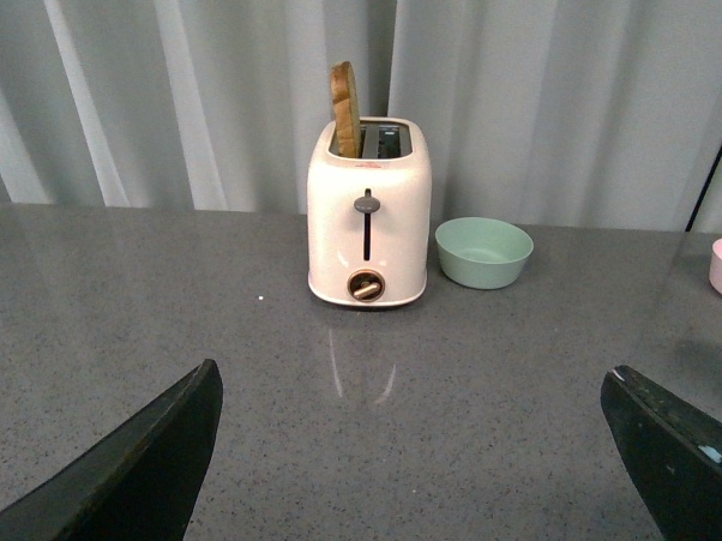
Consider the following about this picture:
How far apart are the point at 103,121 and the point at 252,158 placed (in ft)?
0.695

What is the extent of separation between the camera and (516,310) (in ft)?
1.782

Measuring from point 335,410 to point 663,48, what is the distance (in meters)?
0.607

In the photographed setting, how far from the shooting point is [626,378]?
9.2 centimetres

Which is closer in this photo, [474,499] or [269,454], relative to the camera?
[474,499]

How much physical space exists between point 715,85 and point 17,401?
34.07 inches

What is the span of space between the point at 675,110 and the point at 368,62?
0.420m

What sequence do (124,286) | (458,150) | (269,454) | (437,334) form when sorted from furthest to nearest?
1. (458,150)
2. (124,286)
3. (437,334)
4. (269,454)

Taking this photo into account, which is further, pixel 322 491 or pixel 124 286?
pixel 124 286

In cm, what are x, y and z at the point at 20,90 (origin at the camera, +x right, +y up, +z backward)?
(-48.7, 25.8, -68.8)

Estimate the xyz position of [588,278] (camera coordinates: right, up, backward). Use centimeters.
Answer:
(29.1, -1.1, -60.7)

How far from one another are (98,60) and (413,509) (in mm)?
676

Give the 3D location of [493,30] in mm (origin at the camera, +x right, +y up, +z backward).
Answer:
(167, 302, -603)

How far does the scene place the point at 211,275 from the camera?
0.604 meters

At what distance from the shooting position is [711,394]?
16.96 inches

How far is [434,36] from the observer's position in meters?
0.606

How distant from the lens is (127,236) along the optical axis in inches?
27.49

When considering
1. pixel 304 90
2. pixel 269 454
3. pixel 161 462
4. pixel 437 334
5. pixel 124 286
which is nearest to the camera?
pixel 161 462

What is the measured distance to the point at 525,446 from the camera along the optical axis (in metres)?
0.378

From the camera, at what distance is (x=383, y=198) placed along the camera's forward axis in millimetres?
452

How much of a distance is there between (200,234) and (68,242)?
0.183 m

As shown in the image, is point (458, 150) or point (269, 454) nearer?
point (269, 454)

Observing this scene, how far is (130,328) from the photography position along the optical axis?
0.510 meters
